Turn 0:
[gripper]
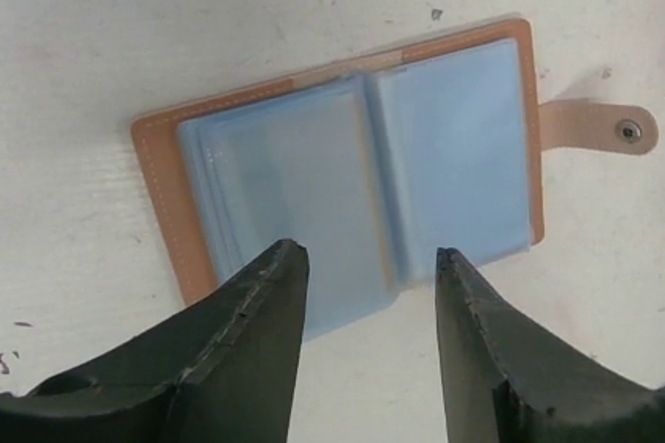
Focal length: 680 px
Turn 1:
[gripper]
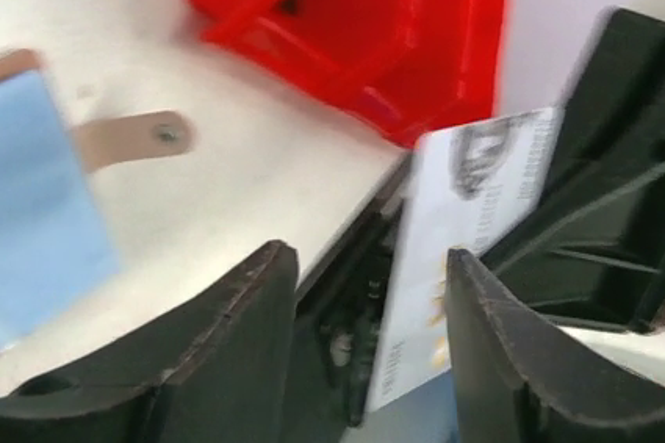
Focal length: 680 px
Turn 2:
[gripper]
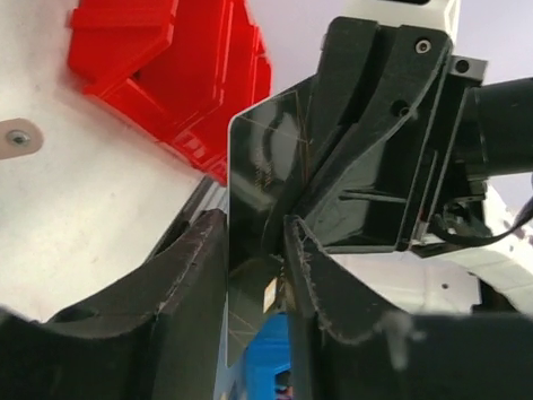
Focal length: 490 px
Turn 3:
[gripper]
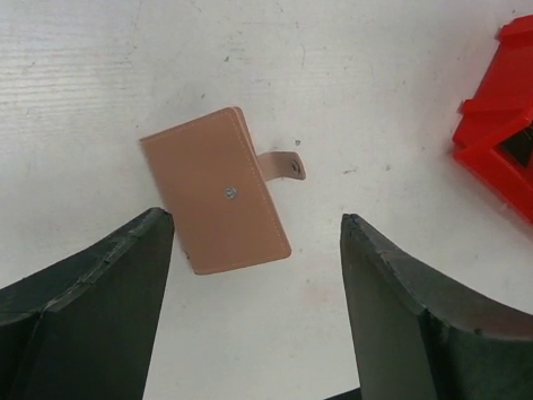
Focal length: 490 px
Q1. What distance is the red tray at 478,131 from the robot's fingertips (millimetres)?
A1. 351 mm.

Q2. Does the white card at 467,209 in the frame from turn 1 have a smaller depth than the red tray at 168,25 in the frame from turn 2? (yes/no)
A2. Yes.

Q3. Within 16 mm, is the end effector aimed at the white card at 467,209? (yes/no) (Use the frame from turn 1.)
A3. No.

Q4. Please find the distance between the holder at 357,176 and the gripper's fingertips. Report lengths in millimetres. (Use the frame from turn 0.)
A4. 111 mm.

